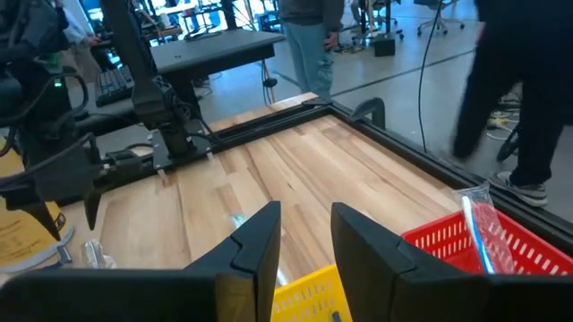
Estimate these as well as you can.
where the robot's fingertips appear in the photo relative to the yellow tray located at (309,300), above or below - above
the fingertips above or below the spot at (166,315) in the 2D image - above
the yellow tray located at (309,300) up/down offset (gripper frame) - 175 mm down
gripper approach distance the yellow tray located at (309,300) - 127 mm
